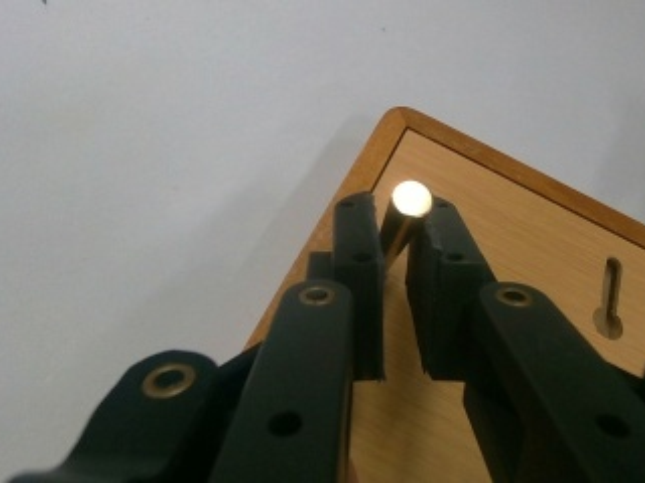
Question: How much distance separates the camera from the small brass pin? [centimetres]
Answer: roughly 9.9 centimetres

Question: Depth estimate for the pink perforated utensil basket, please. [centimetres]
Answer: not in frame

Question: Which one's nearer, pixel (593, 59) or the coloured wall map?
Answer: not in the image

